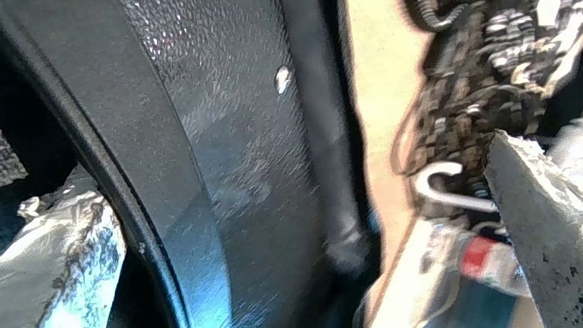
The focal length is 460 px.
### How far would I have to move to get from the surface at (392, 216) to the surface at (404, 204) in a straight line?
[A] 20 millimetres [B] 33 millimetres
B

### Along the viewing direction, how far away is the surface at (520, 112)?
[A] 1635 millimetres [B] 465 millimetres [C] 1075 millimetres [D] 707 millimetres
D

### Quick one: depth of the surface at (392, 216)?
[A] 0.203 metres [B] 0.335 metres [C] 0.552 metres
C

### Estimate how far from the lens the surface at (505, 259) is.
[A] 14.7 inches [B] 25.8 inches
B

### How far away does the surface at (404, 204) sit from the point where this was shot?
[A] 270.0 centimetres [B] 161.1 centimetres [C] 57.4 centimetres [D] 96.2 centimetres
C

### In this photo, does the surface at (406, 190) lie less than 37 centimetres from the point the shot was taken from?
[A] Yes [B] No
B

